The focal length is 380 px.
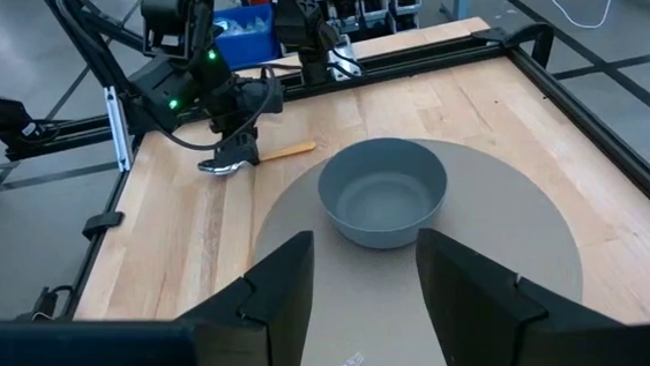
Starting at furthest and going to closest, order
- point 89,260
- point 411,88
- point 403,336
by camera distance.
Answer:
point 411,88
point 89,260
point 403,336

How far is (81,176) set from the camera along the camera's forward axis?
2119 mm

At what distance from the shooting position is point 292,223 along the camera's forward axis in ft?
1.690

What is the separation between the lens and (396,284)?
424 mm

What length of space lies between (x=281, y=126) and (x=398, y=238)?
35.9cm

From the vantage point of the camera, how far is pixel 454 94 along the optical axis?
66.2 centimetres

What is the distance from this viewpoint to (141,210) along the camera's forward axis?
59.4 cm

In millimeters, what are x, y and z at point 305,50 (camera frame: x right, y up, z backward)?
(-36, 245, -683)

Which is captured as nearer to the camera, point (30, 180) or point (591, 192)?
point (591, 192)

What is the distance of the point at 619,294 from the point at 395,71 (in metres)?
0.511

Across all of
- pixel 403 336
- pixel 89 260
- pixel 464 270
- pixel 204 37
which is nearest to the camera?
pixel 464 270

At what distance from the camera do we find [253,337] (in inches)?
2.02

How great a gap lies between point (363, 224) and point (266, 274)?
41.9 centimetres

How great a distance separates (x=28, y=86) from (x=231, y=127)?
356.1cm

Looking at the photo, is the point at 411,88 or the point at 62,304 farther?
the point at 411,88

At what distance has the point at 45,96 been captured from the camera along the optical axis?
2946 millimetres

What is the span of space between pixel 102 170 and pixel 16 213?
457 mm

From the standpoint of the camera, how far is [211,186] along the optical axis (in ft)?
1.976

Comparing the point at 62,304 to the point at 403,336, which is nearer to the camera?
the point at 403,336

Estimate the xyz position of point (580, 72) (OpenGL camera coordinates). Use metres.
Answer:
(1.428, 0.621, -2.040)

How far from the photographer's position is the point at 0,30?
13.370 feet

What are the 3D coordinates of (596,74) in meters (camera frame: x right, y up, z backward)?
(1.496, 0.599, -2.007)

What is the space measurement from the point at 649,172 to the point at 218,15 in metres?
2.531
